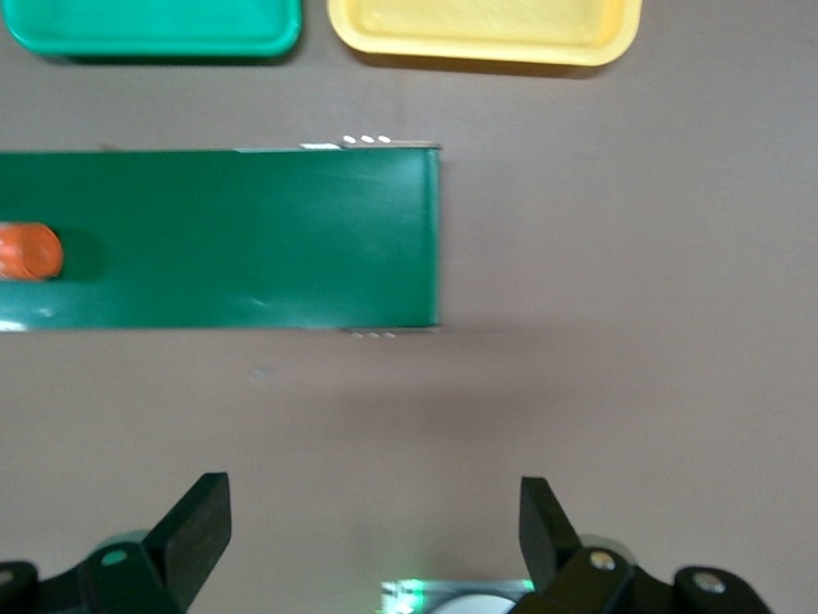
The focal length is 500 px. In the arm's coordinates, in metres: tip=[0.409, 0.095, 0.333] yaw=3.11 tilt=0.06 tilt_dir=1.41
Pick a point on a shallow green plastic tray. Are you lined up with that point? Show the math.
Shallow green plastic tray: at (234, 28)
Where the gripper would land: (399, 324)
Error right in the picture ≈ -0.147 m
Error up in the picture ≈ 0.261 m
Picture right, in the arm's axes = (cos(yaw), sin(yaw)) = (cos(3.11), sin(3.11)) = (-1.000, 0.032)
Picture up, in the arm's axes = (-sin(yaw), cos(yaw)) = (-0.032, -1.000)
Move = error right * picture right + error up * picture up = -0.147 * (-1.000, 0.032) + 0.261 * (-0.032, -1.000) = (0.139, -0.266) m
Goal = tip + move = (0.409, 0.095) + (0.139, -0.266) = (0.548, -0.171) m
Length of the move = sqrt(0.139^2 + (-0.266)^2) = 0.300 m
Lined up (within 0.02 m)? 0.300 >= 0.02, so no
